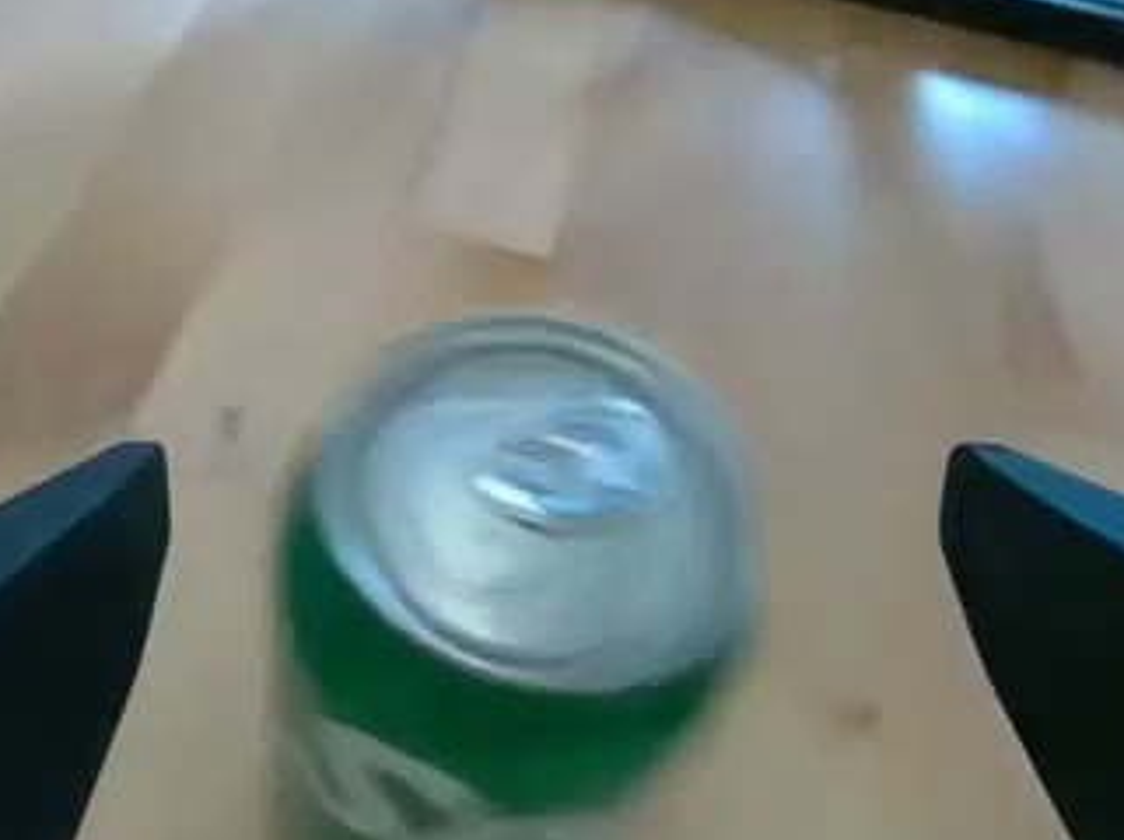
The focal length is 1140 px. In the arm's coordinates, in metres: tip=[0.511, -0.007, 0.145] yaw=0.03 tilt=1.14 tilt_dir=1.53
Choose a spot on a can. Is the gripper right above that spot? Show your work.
Can: at (519, 579)
Going straight down, the gripper lands at: (487, 658)
Offset right in the image ~ 0.003 m
Offset up in the image ~ 0.009 m
Image right, in the arm's axes = (cos(yaw), sin(yaw)) = (cos(0.03), sin(0.03)) = (1.000, 0.030)
Image up, in the arm's axes = (-sin(yaw), cos(yaw)) = (-0.030, 1.000)
Move = offset right * image right + offset up * image up = 0.003 * (1.000, 0.030) + 0.009 * (-0.030, 1.000) = (0.003, 0.009) m
Target = tip + move = (0.511, -0.007) + (0.003, 0.009) = (0.514, 0.002) m
Distance to move = sqrt(0.003**2 + 0.009**2) = 0.009 m
Lined up (within 0.02 m)? 0.009 < 0.02, so yes
